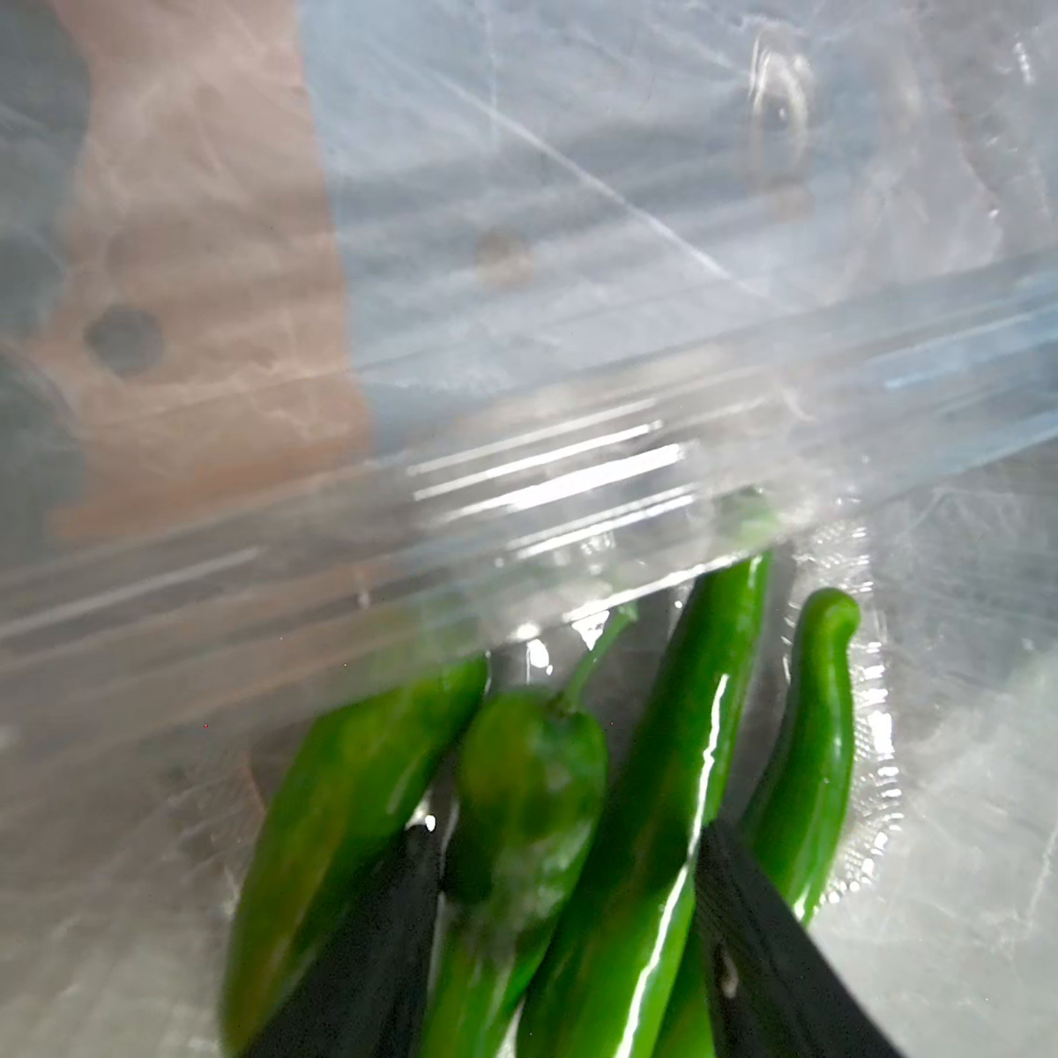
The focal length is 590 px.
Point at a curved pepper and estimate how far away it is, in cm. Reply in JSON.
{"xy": [534, 751], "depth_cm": 9.4}
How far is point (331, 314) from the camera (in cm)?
9.8
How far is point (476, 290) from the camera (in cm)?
10.3
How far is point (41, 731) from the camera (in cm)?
9.3
